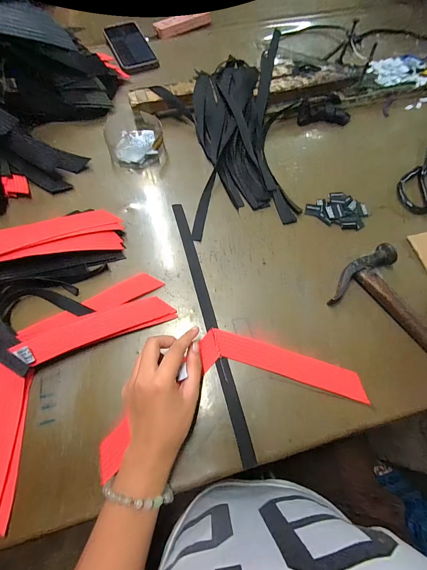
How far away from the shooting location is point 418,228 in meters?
0.45

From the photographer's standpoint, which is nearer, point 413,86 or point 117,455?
point 117,455

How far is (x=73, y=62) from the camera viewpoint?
49.0 cm

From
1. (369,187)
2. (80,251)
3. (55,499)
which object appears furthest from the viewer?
(369,187)

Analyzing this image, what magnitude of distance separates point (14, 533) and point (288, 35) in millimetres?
1031

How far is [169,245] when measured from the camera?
42.7 centimetres

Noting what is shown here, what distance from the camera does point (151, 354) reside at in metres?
0.30

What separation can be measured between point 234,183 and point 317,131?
219 millimetres

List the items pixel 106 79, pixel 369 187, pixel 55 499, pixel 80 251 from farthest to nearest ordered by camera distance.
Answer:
1. pixel 106 79
2. pixel 369 187
3. pixel 80 251
4. pixel 55 499

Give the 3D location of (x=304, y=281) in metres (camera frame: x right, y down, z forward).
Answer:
(0.134, -0.006, 0.410)

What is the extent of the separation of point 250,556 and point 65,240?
0.41 metres

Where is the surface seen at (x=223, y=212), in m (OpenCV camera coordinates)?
(0.017, -0.118, 0.453)

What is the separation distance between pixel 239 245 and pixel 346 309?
0.586 ft

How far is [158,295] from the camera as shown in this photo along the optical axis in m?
0.39

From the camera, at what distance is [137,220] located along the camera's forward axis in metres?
0.44

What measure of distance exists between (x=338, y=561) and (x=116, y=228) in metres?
0.44

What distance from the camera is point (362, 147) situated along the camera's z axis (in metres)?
0.53

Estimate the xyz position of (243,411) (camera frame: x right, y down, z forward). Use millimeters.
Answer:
(37, 153, 337)

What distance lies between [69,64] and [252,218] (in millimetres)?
421

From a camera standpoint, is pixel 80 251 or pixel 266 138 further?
pixel 266 138

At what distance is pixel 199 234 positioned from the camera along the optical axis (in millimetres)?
436

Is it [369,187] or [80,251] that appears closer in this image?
[80,251]

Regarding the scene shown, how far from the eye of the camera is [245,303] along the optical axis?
393 mm
